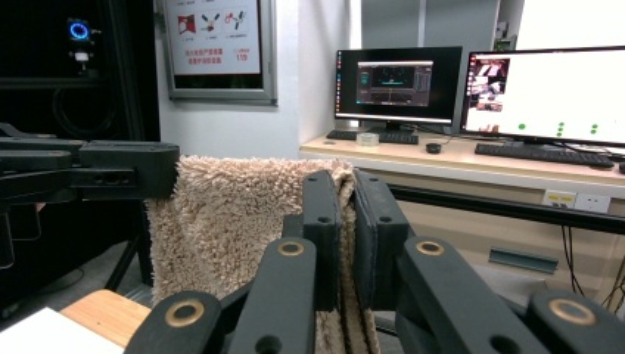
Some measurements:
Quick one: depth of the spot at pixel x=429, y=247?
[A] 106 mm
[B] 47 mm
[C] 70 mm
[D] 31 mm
[C] 70 mm
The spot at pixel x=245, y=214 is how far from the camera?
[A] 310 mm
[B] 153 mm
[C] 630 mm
[B] 153 mm
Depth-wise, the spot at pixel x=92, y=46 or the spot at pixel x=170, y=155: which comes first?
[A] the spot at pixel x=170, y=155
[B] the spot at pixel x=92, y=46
[A] the spot at pixel x=170, y=155
